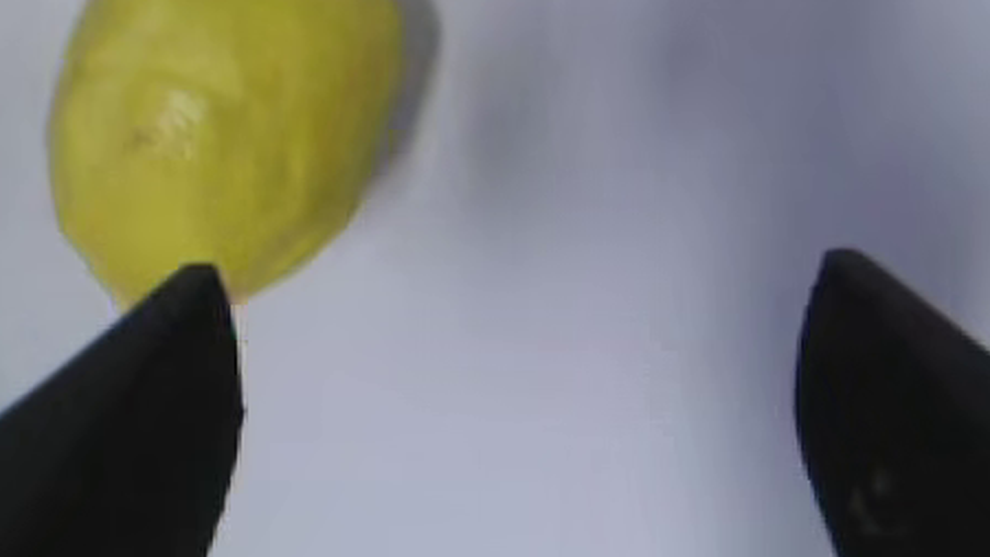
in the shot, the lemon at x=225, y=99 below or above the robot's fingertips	above
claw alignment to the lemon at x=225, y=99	1.9 in to the left, then 0.1 in up
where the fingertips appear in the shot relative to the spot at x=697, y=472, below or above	above
